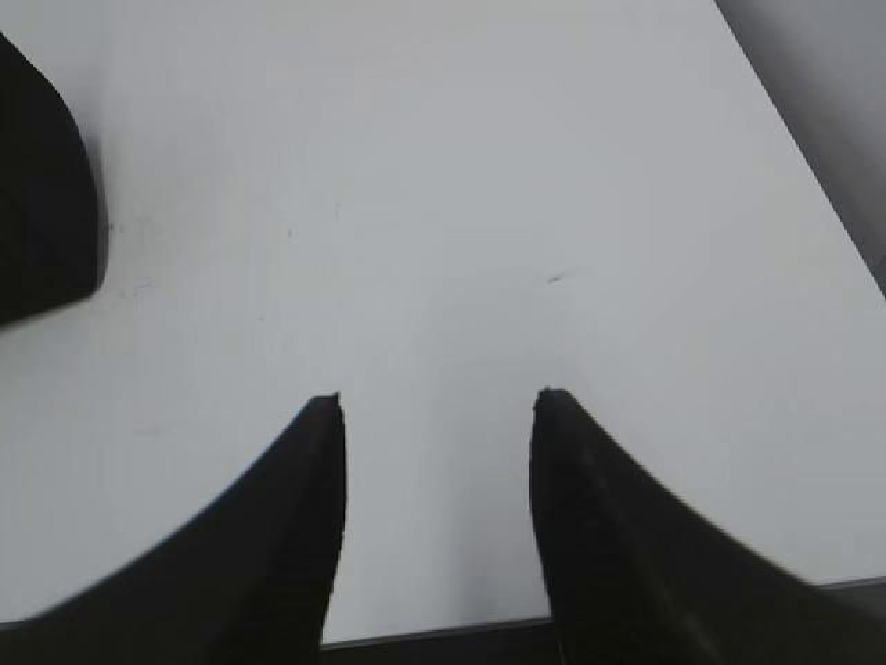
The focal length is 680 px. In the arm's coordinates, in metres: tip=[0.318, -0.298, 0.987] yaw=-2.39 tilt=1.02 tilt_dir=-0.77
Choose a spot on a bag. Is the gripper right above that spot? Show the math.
Bag: pixel (42, 208)
Going straight down, the gripper lands at: (470, 632)
Error right in the picture ≈ -0.214 m
Error up in the picture ≈ 0.199 m
Picture right, in the arm's axes = (cos(yaw), sin(yaw)) = (cos(-2.39), sin(-2.39)) = (-0.731, -0.683)
Picture up, in the arm's axes = (-sin(yaw), cos(yaw)) = (0.683, -0.731)
Move = error right * picture right + error up * picture up = -0.214 * (-0.731, -0.683) + 0.199 * (0.683, -0.731) = (0.292, 0.001) m
Goal = tip + move = (0.318, -0.298) + (0.292, 0.001) = (0.610, -0.297) m
Length of the move = sqrt(0.292^2 + 0.001^2) = 0.292 m
Lined up (within 0.02 m)? 0.292 >= 0.02, so no
